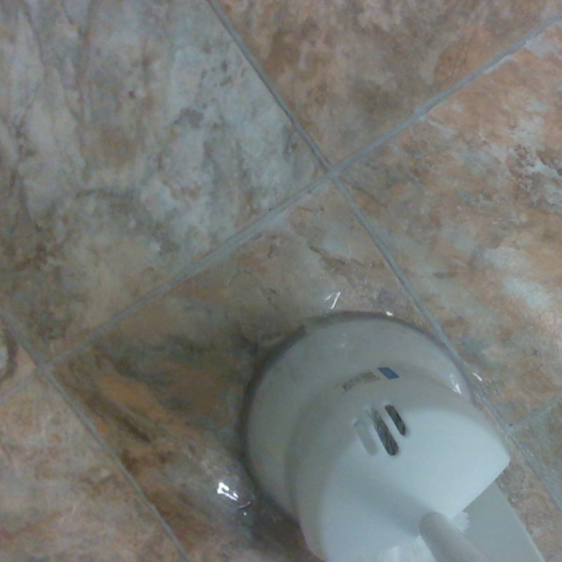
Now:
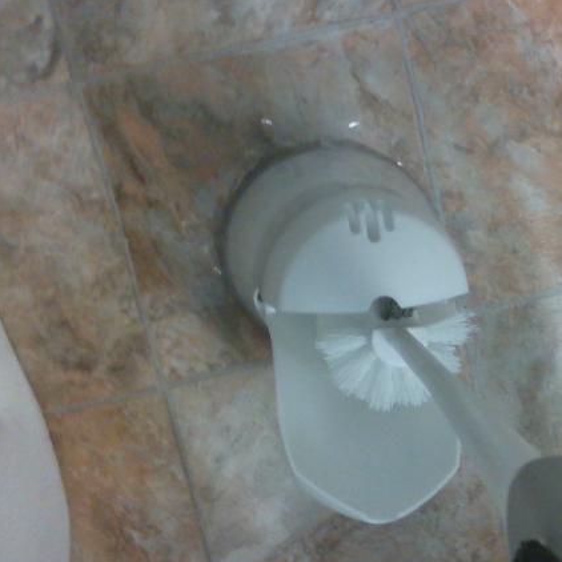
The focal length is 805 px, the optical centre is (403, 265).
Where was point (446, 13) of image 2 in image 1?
[378, 156]
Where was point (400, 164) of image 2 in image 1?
[390, 314]
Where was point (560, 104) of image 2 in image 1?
[518, 196]
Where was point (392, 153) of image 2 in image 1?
[378, 307]
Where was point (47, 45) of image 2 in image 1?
[0, 343]
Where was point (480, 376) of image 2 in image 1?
[552, 486]
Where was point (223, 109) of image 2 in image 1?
[199, 335]
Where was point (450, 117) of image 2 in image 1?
[421, 250]
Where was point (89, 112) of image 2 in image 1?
[69, 393]
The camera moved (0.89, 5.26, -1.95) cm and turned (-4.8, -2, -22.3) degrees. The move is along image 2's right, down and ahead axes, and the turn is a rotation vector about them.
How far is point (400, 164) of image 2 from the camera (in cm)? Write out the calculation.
In image 1: (390, 314)
Lens distortion: small
Without the rotation = (390, 314) rotated by (4.8, 2, 22.3) degrees = (413, 245)
Shift in y = 245 - 164 = 81 px
Pixels from centre = 245 - 265 = -20 px
Depth = (focal length * move down - pixels from centre * move ahead) / shift = (805 * 5.26 - (-20) * (-1.95)) / 81 = (4234.3 - 39) / 81 = 4195.3 / 81 = 51.8 cm
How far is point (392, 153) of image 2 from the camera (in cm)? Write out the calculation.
In image 1: (378, 307)
Lens distortion: small
Without the rotation = (378, 307) rotated by (4.8, 2, 22.3) degrees = (404, 234)
Shift in y = 234 - 153 = 81 px
Pixels from centre = 234 - 265 = -31 px
Depth = (focal length * move down - pixels from centre * move ahead) / shift = (805 * 5.26 - (-31) * (-1.95)) / 81 = (4234.3 - 60.45) / 81 = 4173.85 / 81 = 51.5 cm
